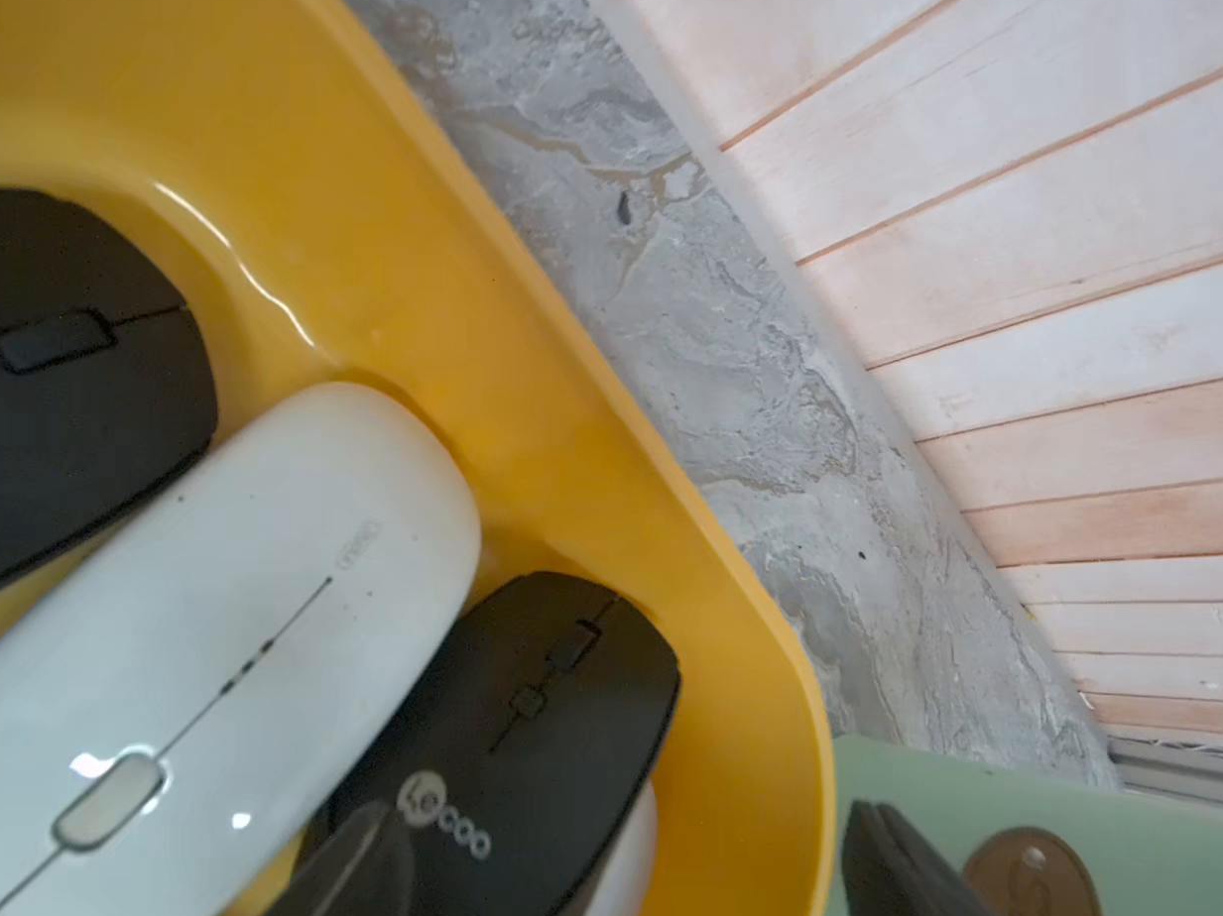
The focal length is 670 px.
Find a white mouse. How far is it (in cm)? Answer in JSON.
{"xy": [145, 739], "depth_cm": 10.2}
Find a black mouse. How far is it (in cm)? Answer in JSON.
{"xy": [515, 751], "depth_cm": 13.8}
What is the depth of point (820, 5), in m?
0.256
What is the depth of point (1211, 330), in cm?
30.2
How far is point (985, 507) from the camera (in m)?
0.430
